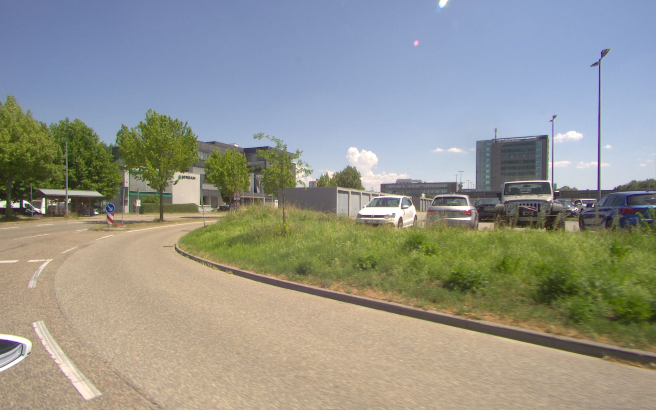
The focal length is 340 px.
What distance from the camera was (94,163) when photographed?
128ft

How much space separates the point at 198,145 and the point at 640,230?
32237mm

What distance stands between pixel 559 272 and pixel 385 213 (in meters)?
7.08

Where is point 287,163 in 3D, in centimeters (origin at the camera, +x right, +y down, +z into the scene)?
(-150, -168, 1217)

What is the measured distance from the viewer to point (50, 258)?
10.8 metres

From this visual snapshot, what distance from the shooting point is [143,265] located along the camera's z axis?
9.78 m

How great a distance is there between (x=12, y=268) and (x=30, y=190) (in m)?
36.0

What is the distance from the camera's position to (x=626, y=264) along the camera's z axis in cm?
615

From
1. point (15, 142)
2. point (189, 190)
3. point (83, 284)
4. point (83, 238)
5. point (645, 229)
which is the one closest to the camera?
point (83, 284)

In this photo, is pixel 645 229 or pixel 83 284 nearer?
pixel 83 284

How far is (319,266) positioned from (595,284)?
4.93 m

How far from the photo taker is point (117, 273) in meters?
8.48

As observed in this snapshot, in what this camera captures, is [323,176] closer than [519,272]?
No

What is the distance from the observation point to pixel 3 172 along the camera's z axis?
26403mm

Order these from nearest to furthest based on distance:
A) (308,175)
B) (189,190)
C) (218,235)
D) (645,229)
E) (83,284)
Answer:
1. (83,284)
2. (645,229)
3. (308,175)
4. (218,235)
5. (189,190)

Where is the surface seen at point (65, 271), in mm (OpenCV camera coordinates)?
(-6780, 1494, 8654)

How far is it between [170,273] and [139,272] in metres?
0.91

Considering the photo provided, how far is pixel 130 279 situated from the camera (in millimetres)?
7852

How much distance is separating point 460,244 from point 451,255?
1.32 meters

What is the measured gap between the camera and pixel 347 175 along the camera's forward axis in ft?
261

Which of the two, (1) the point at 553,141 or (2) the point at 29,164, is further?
(1) the point at 553,141

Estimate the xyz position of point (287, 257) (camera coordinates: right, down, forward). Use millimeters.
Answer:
(-1088, 1196, 8977)

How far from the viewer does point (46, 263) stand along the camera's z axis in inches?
384
